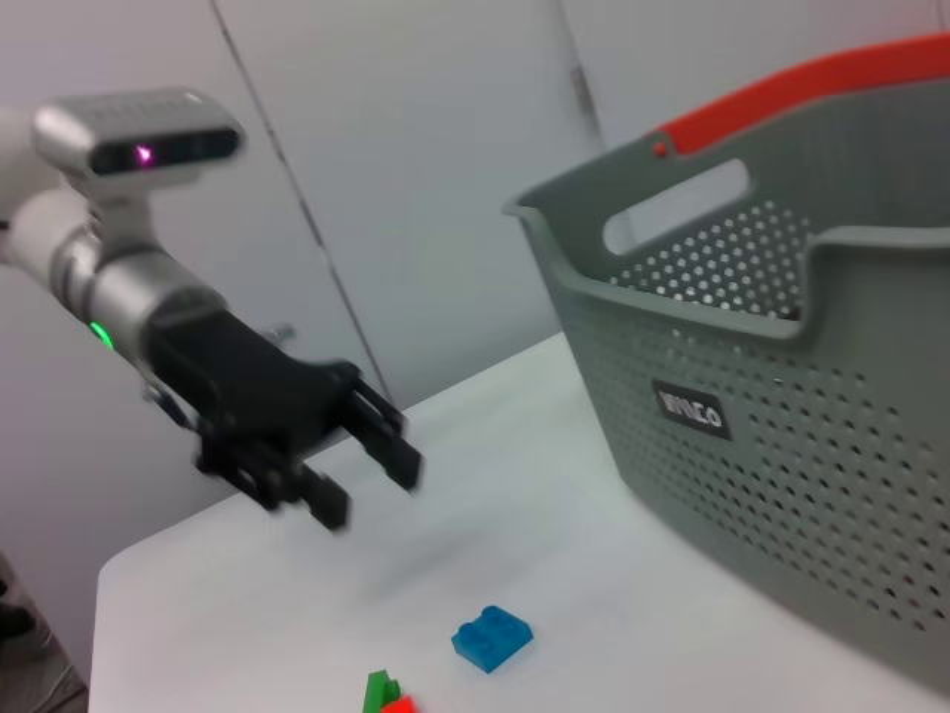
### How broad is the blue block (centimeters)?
3.3 cm

